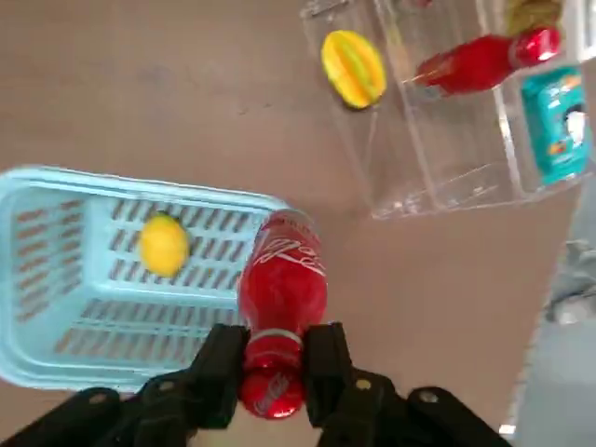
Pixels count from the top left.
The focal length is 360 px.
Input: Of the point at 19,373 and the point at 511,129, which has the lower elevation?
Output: the point at 511,129
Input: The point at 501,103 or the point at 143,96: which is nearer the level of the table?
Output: the point at 143,96
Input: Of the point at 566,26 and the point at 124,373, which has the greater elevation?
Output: the point at 566,26
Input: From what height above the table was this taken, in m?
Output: 0.540 m
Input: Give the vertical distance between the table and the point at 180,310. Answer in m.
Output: 0.036 m
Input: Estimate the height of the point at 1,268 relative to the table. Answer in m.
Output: 0.167 m
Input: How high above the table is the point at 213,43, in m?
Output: 0.000 m
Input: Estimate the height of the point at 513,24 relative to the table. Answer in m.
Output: 0.182 m
